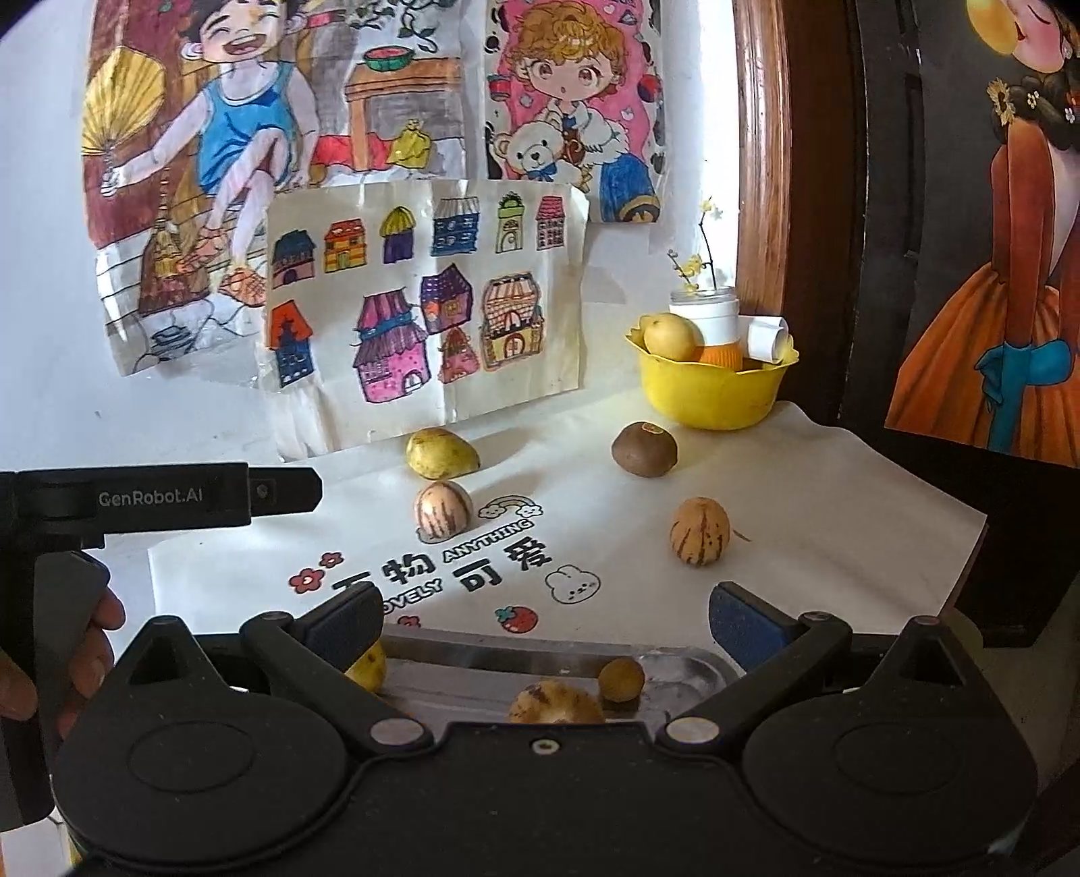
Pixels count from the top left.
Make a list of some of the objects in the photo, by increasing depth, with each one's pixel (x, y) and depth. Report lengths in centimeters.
small brown round fruit: [545, 701], 24.0 cm
yellow fruit: [369, 672], 27.3 cm
small brown round fruit: [622, 680], 27.9 cm
silver metal tray: [439, 679], 30.1 cm
small brown round fruit: [700, 531], 36.9 cm
drawing of houses: [293, 252], 37.9 cm
drawing of houses: [345, 241], 40.3 cm
drawing of houses: [289, 334], 41.8 cm
drawing of houses: [397, 230], 42.7 cm
drawing of houses: [456, 221], 45.9 cm
colorful anime poster: [574, 95], 46.1 cm
small brown round fruit: [644, 449], 48.4 cm
drawing of houses: [511, 210], 48.5 cm
drawing of houses: [391, 362], 48.7 cm
drawing of houses: [447, 297], 48.7 cm
drawing of houses: [551, 216], 51.4 cm
drawing of houses: [460, 359], 52.5 cm
yellow plastic bowl: [695, 395], 53.7 cm
drawing of houses: [512, 329], 54.9 cm

